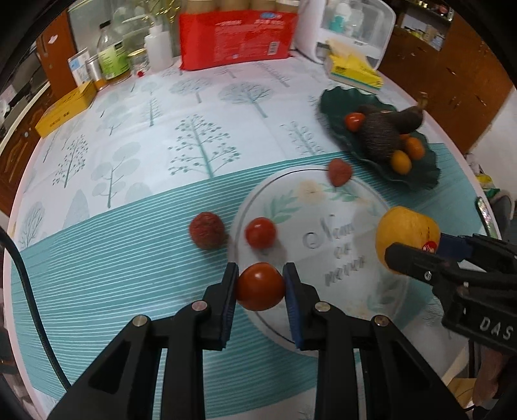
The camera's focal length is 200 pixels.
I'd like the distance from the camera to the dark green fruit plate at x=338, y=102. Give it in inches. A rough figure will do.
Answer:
Around 11 inches
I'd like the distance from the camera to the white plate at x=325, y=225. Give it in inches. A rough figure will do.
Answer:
Around 7 inches
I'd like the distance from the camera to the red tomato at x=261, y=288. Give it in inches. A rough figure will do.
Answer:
Around 4 inches
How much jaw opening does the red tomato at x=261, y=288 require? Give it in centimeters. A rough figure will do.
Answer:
Around 3 centimeters
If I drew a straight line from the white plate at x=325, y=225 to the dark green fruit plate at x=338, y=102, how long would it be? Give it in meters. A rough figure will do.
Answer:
Around 0.23 meters
